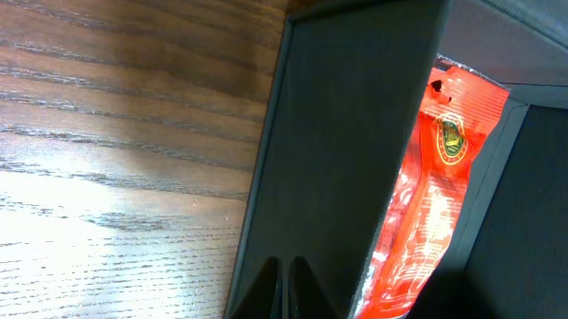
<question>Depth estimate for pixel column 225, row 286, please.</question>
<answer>The depth is 16.4 cm.</answer>
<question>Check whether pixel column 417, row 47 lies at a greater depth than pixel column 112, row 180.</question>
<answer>no</answer>
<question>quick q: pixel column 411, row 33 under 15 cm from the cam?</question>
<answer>yes</answer>
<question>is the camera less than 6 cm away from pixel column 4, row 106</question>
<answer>no</answer>
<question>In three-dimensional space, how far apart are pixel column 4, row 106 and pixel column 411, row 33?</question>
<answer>Around 13.2 cm, point to point.</answer>
